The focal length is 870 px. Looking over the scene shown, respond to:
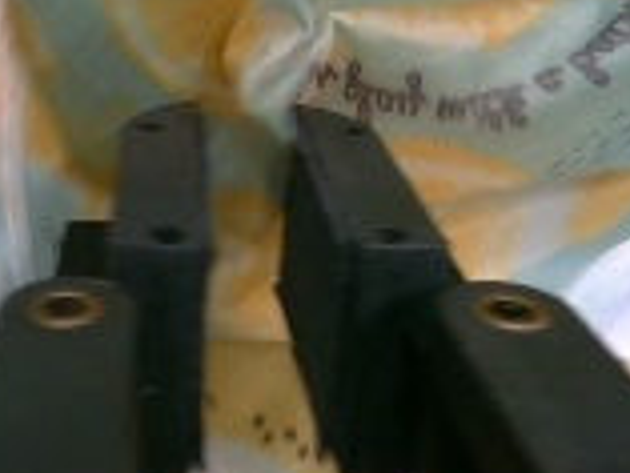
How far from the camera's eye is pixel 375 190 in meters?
0.089

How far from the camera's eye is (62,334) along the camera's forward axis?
6.8cm

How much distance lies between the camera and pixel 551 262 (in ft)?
0.506

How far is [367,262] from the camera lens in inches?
3.14

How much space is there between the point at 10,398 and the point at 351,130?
0.172 ft

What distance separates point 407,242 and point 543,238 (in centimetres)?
7.6

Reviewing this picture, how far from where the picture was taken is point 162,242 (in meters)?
0.078

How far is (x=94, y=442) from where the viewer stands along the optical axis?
0.057 m

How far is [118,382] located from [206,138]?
0.135 ft

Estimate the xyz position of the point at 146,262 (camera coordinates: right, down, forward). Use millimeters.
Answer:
(-15, 2, 77)

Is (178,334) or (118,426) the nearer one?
(118,426)

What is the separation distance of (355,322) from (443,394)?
0.037 feet

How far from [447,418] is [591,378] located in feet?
0.044

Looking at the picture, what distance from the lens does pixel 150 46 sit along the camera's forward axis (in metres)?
0.092

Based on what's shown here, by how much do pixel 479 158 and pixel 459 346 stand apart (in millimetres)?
60

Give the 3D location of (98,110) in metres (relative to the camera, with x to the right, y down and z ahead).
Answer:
(-0.025, -0.014, 0.096)

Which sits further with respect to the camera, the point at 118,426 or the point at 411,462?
the point at 411,462

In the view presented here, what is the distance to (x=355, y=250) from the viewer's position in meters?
0.080

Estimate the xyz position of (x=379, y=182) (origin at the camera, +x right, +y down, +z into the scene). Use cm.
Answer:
(0.6, -0.6, 9.0)

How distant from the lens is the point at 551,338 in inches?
2.87

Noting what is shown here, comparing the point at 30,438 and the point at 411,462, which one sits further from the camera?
the point at 411,462
